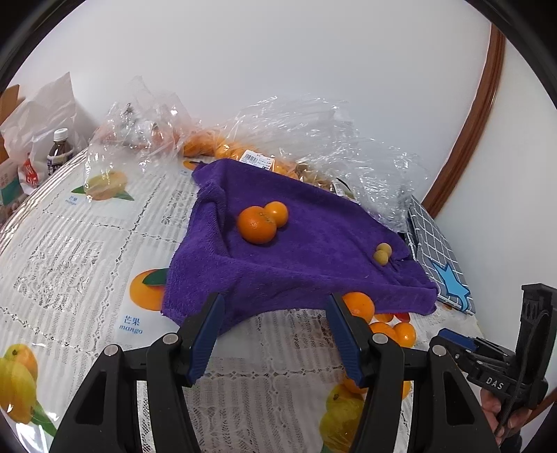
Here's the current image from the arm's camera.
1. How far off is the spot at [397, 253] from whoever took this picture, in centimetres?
33.4 cm
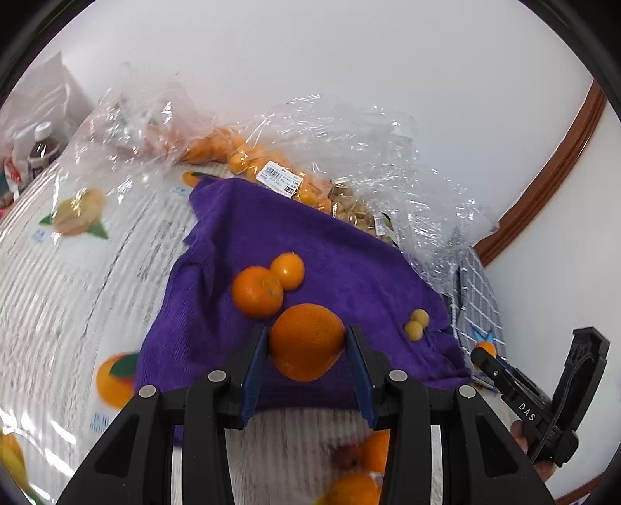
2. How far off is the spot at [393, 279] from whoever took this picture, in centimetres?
34.4 cm
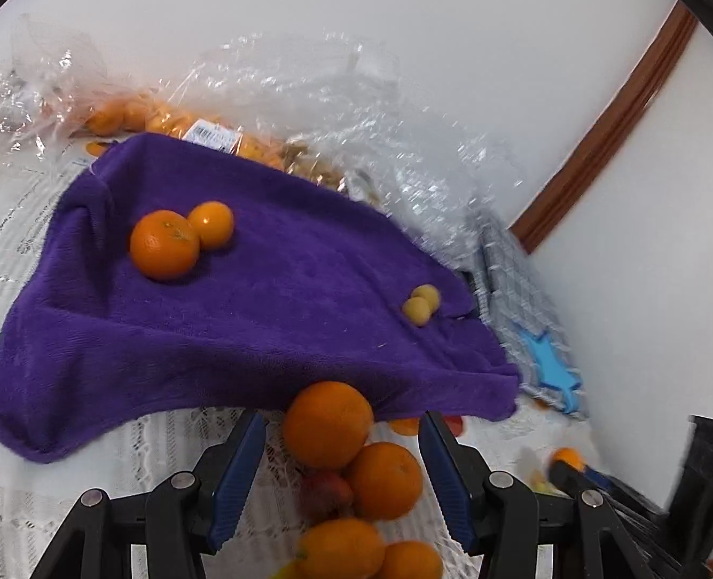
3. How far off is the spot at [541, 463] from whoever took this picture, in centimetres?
25.5 cm
